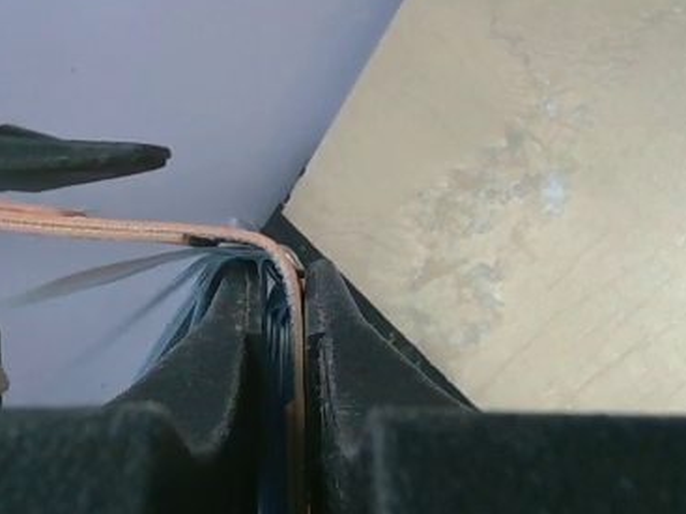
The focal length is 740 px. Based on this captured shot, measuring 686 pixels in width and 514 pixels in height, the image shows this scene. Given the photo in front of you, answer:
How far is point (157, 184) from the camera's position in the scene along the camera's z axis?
2.151ft

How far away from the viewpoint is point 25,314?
0.66 meters

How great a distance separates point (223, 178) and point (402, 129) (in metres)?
0.18

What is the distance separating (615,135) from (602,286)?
9.9cm

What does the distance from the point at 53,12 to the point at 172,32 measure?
0.10m

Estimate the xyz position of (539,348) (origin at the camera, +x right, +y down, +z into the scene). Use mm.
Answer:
(126, 58, 490)

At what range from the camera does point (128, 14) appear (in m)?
0.55

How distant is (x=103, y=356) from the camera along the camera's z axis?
73.7 centimetres

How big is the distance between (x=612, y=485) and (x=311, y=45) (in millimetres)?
651

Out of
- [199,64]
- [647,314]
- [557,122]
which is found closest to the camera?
[647,314]

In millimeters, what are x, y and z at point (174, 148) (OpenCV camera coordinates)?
(-151, -97, 643)

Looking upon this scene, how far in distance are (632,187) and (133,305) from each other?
474 millimetres

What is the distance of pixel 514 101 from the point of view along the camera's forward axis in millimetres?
540

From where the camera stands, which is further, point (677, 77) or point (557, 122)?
point (557, 122)

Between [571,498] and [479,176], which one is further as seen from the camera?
[479,176]

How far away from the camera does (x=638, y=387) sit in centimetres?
44.3

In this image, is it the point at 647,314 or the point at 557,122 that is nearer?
the point at 647,314

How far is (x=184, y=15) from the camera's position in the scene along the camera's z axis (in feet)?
1.89

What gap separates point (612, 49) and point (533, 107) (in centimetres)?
6.4

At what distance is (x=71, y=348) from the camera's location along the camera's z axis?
2.332 feet

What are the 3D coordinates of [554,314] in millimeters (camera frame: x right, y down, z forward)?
(135, 36, 488)

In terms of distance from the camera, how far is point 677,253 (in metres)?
0.44

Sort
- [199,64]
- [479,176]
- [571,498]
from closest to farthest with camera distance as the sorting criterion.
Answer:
1. [571,498]
2. [479,176]
3. [199,64]
